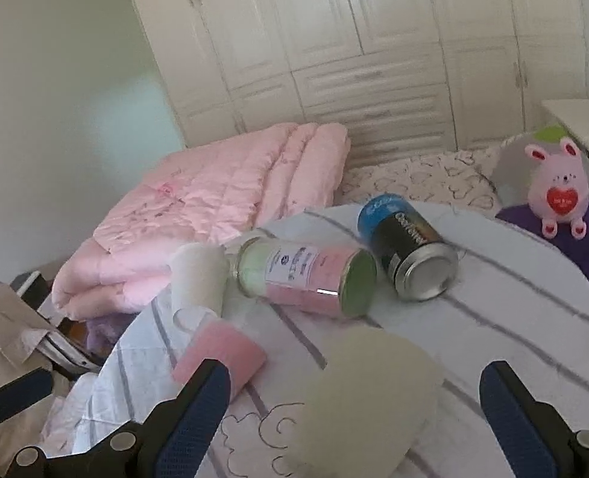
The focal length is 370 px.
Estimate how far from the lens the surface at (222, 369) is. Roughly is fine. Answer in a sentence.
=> From the lens, the surface at (222, 369) is about 0.1m away.
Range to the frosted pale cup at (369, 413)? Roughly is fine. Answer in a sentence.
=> Measured from the camera, the frosted pale cup at (369, 413) is 0.2m away.
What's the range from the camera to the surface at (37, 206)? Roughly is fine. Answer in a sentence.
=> The scene depth at the surface at (37, 206) is 2.4m.
